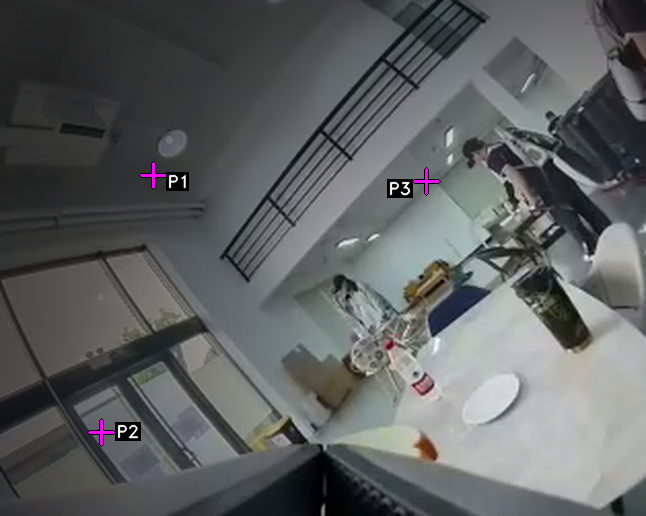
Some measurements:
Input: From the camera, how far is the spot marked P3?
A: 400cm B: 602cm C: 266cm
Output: B
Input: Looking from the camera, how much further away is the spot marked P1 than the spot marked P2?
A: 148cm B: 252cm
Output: B
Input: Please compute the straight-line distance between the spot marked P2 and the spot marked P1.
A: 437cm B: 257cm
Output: A
